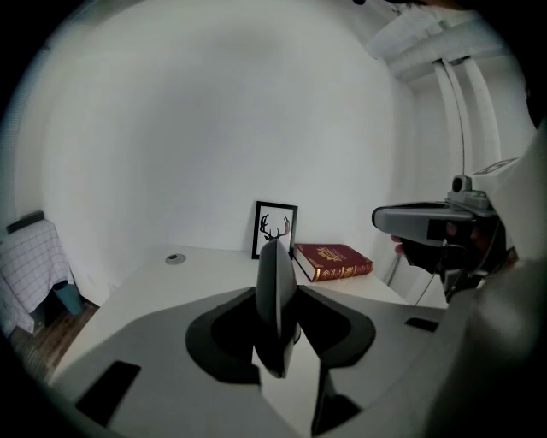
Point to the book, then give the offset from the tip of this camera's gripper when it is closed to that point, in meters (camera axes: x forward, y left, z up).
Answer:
(333, 259), offset (0.292, -0.191, -0.078)

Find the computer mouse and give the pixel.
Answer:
(275, 325)

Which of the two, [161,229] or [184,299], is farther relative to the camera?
[161,229]

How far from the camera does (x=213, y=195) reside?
1.344 feet

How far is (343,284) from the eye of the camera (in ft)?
1.151

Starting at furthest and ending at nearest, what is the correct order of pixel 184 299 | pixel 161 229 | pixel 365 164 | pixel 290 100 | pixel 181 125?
1. pixel 365 164
2. pixel 161 229
3. pixel 290 100
4. pixel 181 125
5. pixel 184 299

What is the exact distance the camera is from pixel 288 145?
40.9 cm

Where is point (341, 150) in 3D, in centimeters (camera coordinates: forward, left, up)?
(44.3, -26.7, 28.1)

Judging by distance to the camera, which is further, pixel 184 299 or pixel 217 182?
pixel 217 182

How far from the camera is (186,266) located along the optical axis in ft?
1.080

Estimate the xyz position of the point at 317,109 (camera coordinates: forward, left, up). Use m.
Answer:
(0.384, -0.163, 0.422)

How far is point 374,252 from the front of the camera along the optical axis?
62.2 centimetres

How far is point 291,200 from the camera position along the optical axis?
46.4 centimetres

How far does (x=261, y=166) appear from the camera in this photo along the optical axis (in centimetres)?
41.5

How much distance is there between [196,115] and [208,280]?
1.713ft

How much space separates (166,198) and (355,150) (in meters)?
0.765

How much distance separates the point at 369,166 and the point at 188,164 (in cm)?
73.2

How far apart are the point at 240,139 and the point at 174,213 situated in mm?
346

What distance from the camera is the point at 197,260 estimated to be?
14.58 inches
